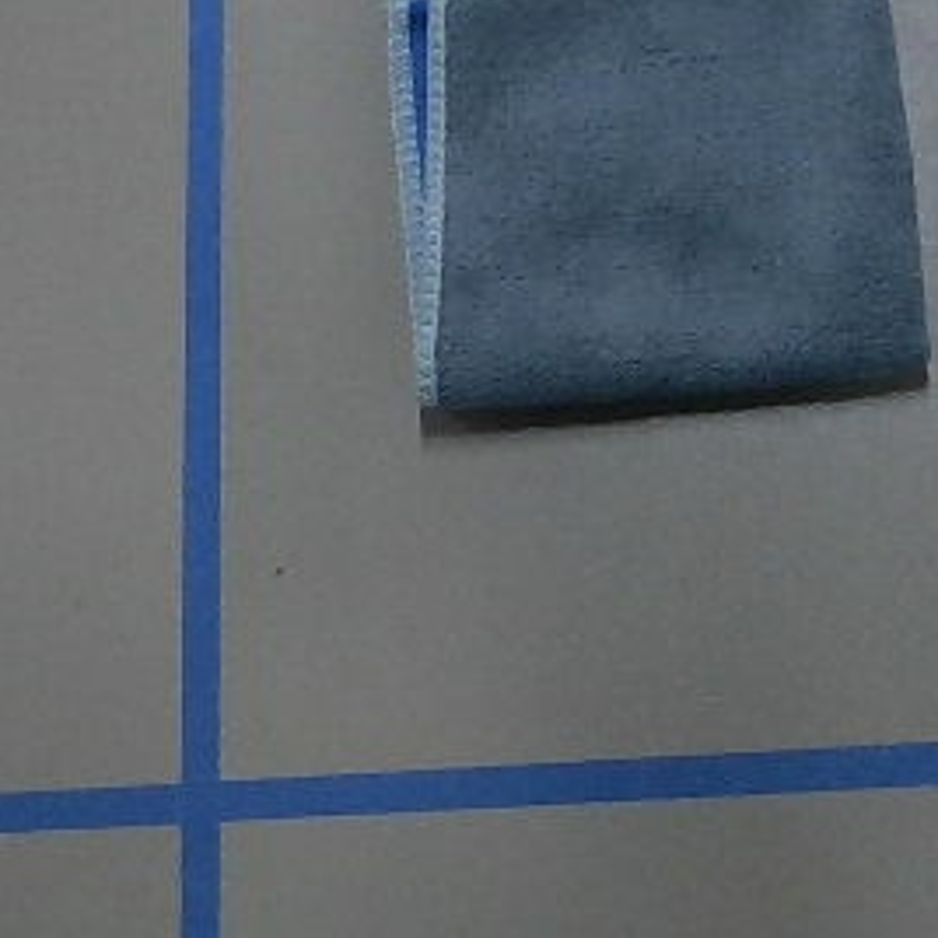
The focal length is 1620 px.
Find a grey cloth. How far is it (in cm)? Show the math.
Pixel: (673, 145)
Edge pixels: (400, 172), (905, 123)
Apparent size = √((905 − 400)² + (172 − 123)²) = 507 px
Physical size ≈ 12.7 cm
Distance from the camera = focal length × physical size / apparent size = 1620 × 12.7 / 507 = 40.6 cm
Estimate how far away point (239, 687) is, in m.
0.406
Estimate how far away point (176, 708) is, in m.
0.408
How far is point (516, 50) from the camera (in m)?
0.415
